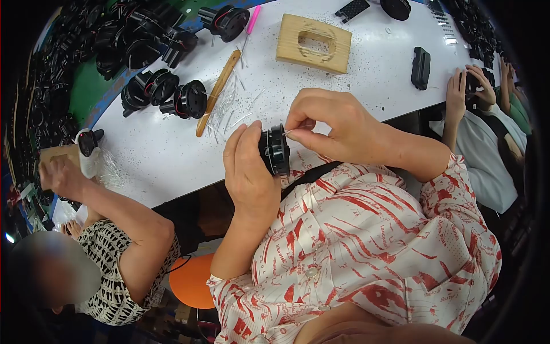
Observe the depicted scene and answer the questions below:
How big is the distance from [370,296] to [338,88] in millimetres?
327

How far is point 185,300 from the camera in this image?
0.613 metres

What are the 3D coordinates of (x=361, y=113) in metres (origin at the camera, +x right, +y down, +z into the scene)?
(0.088, -0.060, 0.146)

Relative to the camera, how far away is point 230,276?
0.962ft

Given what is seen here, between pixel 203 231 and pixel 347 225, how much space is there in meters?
0.651

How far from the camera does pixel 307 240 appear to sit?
0.660 feet

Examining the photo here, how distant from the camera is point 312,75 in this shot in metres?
0.276

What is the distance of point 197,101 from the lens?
0.263 meters

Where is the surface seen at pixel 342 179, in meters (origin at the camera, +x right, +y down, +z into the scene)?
(0.112, 0.006, 0.257)

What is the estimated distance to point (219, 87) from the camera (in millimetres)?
278

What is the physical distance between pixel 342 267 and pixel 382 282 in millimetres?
45

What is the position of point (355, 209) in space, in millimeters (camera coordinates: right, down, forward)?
(98, 40, 182)

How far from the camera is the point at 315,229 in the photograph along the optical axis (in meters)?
0.202

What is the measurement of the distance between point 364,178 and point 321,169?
77 mm

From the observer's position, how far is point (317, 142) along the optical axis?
7.16 inches

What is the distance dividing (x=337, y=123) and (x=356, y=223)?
0.109m

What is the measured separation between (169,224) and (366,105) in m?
0.489

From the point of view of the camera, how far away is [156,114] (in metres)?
0.294
